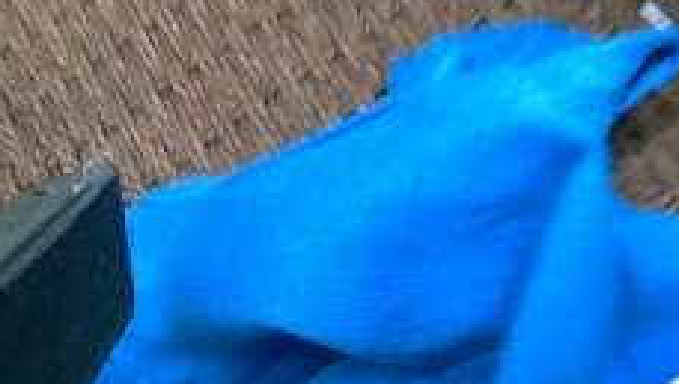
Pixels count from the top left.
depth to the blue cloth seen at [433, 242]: 9 centimeters.
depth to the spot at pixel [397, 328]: 9 centimeters.
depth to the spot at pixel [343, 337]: 9 centimeters.
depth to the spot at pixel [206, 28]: 22 centimeters.
